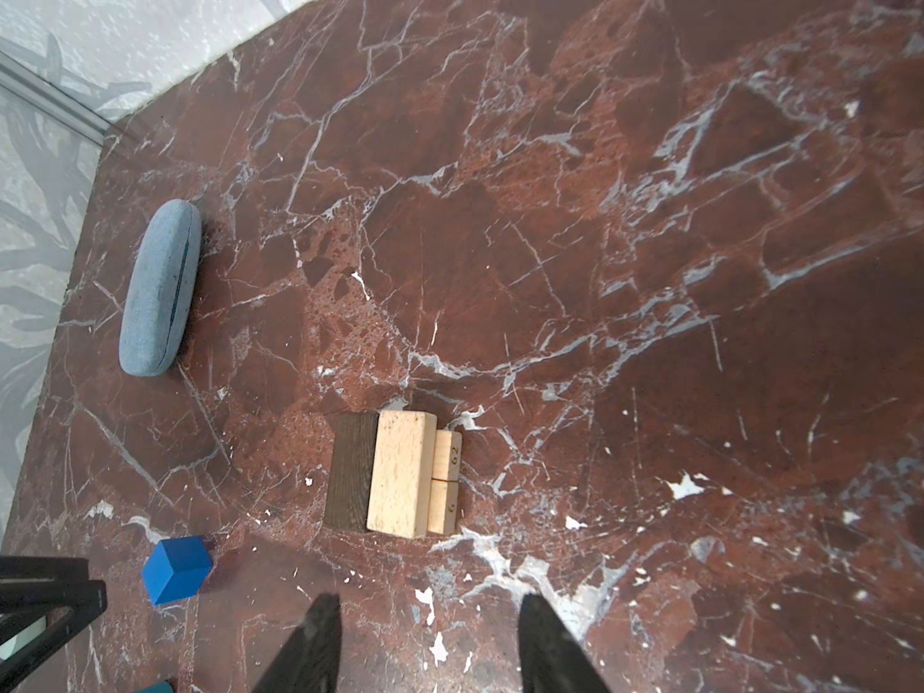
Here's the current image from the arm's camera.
Q: Tell me how far into the scene the dark brown bar located at column 351, row 479 sits, measured from the camera. Use cm. Number only.
A: 23.2
Q: Tell me the gap between the fingertips and the pale bar located at column 401, row 472. Use cm. Number only.
A: 12.3
Q: Which side of the fingers is the dark brown bar located at column 351, row 479 on, and how far over, in cm? Number only. Count right as positive.
A: -3.8
